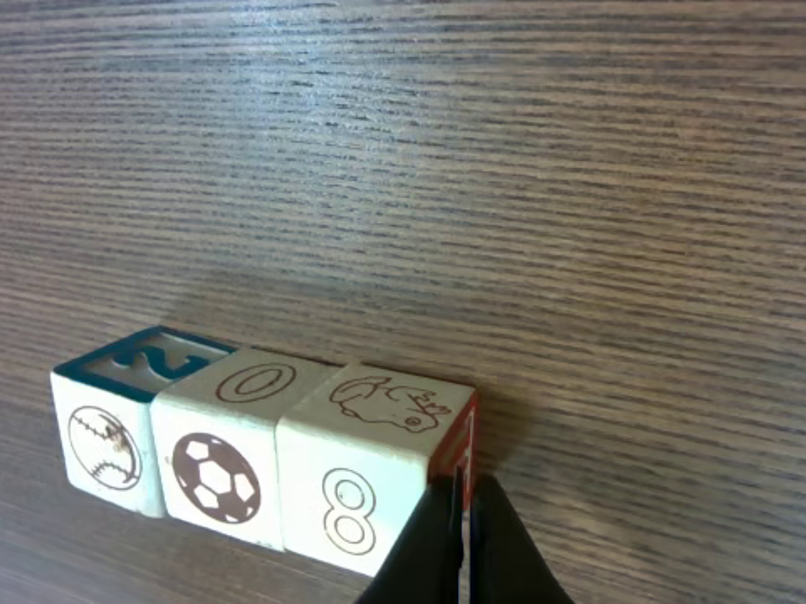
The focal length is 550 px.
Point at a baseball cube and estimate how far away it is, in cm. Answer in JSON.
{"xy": [109, 383], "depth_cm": 11.4}
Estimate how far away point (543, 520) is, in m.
0.122
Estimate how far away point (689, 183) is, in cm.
9.2
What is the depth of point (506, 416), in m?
0.117
